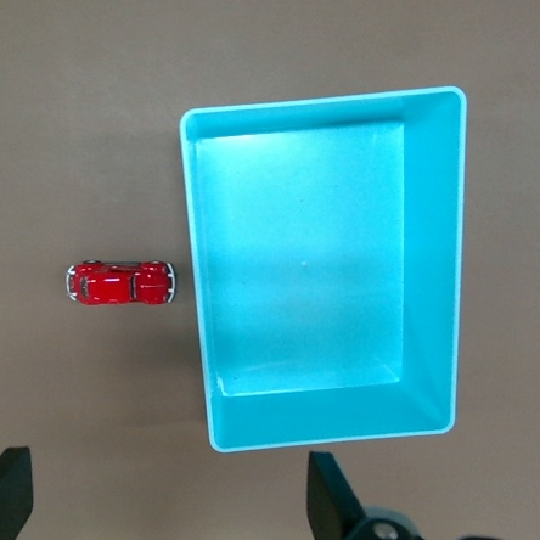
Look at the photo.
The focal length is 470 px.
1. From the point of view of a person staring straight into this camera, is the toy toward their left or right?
Right
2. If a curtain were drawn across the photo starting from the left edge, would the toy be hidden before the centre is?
Yes
